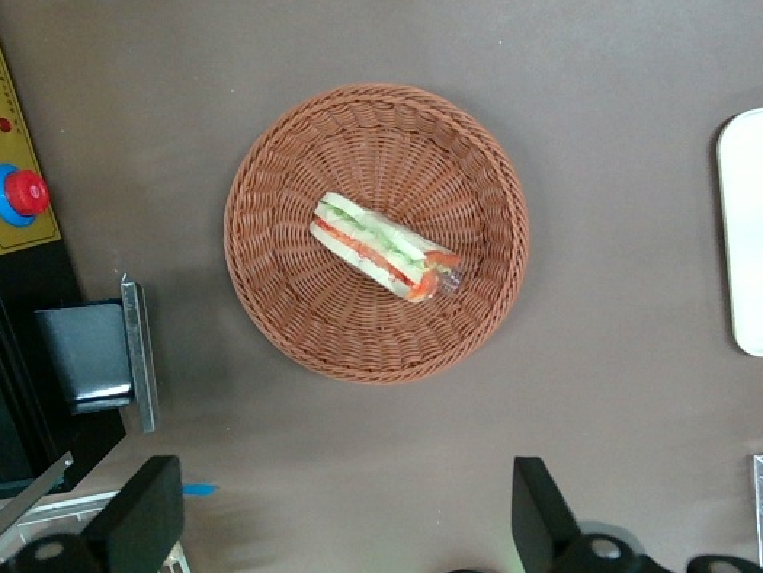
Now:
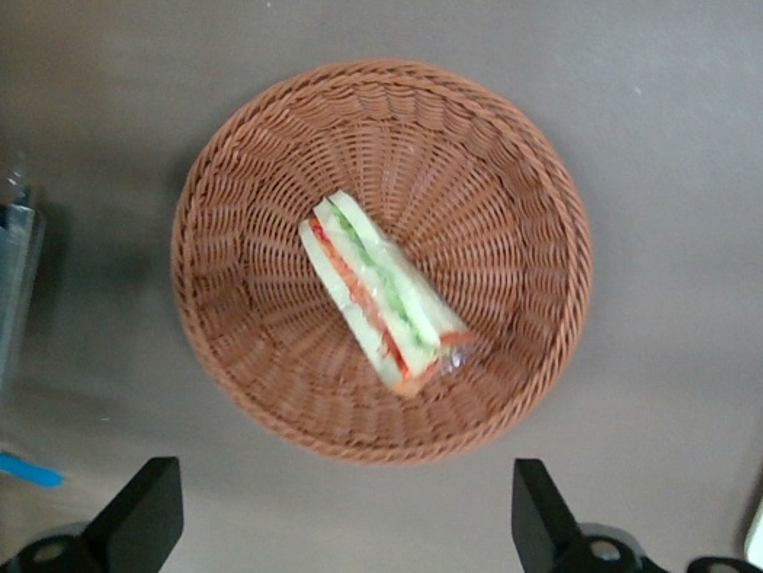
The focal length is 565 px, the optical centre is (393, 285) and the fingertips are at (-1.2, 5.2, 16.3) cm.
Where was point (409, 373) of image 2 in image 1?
[414, 284]
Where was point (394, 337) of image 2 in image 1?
[396, 266]
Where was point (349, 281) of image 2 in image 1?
[355, 246]
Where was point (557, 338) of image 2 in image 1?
[513, 231]
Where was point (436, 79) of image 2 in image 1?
[358, 91]
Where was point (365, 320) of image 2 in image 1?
[373, 264]
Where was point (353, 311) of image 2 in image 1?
[364, 263]
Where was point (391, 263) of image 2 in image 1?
[377, 222]
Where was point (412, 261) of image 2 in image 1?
[394, 220]
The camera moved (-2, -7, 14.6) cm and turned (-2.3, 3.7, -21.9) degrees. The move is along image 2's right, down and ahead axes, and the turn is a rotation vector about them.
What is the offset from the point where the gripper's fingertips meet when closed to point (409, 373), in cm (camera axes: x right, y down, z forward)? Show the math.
In image 1: (414, 284)
Lens distortion: small
Corrected for the turn = (414, 284) rotated by (2.3, -3.7, 21.9) degrees = (382, 263)
Shift in y = 263 - 373 = -110 px
Pixels from centre = 263 - 285 = -22 px
Depth = (focal length * move down - pixels from centre * move ahead) / shift = (565 * (-7) - (-22) * 14.6) / (-110) = (-3955 - (-321.2)) / (-110) = -3633.8 / (-110) = 33.0 cm
Right of the camera = (x - centre x) * depth / focal length = (409 - 393) * 33.0 / 565 = 0.9 cm
Down from the camera = (y - centre y) * depth / focal length = (373 - 285) * 33.0 / 565 = 5.1 cm
From the fingertips = (right, down, depth) - fingertips = (0.9, 5.1, 33.0) - (-1.2, 5.2, 16.3) = (2.1, -0.1, 16.7) cm
Between the fingers? no
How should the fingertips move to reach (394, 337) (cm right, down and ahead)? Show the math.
In image 1: (396, 266)
Lens distortion: small
Corrected for the turn = (396, 266) rotated by (2.3, -3.7, 21.9) degrees = (372, 239)
Shift in y = 239 - 337 = -98 px
Pixels from centre = 239 - 285 = -46 px
Depth = (focal length * move down - pixels from centre * move ahead) / shift = (565 * (-7) - (-46) * 14.6) / (-98) = (-3955 - (-671.6)) / (-98) = -3283.4 / (-98) = 33.5 cm
Right of the camera = (x - centre x) * depth / focal length = (394 - 393) * 33.5 / 565 = 0.1 cm
Down from the camera = (y - centre y) * depth / focal length = (337 - 285) * 33.5 / 565 = 3.1 cm
From the fingertips = (right, down, depth) - fingertips = (0.1, 3.1, 33.5) - (-1.2, 5.2, 16.3) = (1.3, -2.1, 17.2) cm
Between the fingers? no
